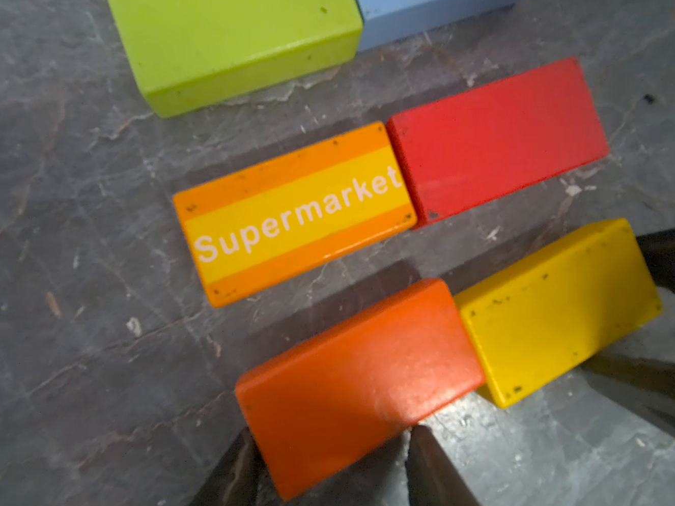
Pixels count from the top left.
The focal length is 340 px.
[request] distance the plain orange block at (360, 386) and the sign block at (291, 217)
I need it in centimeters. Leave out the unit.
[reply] 4.4
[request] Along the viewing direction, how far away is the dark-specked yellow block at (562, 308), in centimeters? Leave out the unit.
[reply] 9.7
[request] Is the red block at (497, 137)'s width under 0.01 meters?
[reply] nope
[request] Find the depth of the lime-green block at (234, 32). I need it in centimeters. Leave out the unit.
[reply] 8.8
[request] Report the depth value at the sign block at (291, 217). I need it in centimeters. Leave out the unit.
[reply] 8.7
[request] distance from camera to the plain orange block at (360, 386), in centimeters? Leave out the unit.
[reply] 8.7
